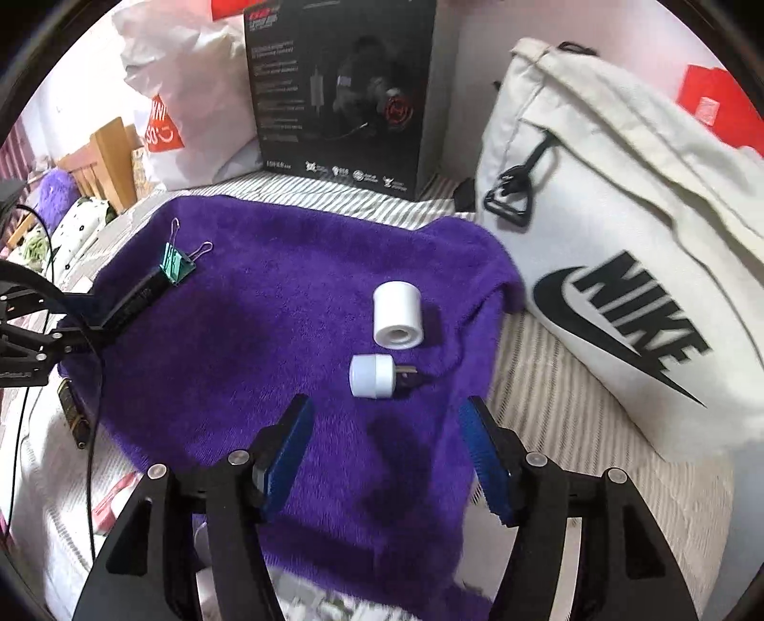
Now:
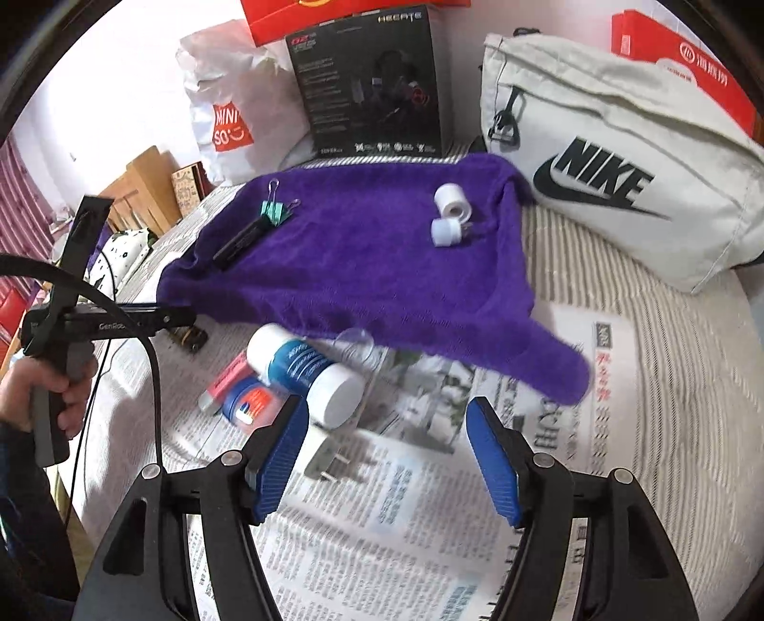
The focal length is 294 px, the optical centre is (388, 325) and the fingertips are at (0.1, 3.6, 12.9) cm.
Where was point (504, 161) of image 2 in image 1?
[498, 246]
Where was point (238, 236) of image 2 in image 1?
[129, 296]
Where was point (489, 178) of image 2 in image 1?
[468, 273]
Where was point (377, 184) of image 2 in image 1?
[307, 243]
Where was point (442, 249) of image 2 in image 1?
[362, 400]
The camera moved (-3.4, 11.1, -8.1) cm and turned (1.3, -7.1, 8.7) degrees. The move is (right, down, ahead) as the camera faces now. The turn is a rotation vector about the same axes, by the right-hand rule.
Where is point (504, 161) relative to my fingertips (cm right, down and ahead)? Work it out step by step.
Same point in image 1: (498, 246)
Lens distortion: too large to triangulate
Depth by eye ≈ 25.2 cm
Right of the camera ≈ 11.9 cm
Down from the camera ≈ -16.9 cm
Offset = (right, down, depth) - fingertips = (11.9, -16.9, 25.2) - (0.1, 3.6, 12.9) = (11.8, -20.5, 12.3) cm
Between the fingers? no
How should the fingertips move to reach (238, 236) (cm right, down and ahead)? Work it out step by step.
Same point in image 1: (129, 296)
Lens distortion: too large to triangulate
Depth by eye ≈ 28.1 cm
Right of the camera ≈ -16.4 cm
Down from the camera ≈ -9.7 cm
Offset = (right, down, depth) - fingertips = (-16.4, -9.7, 28.1) - (0.1, 3.6, 12.9) = (-16.5, -13.3, 15.2) cm
Between the fingers? no
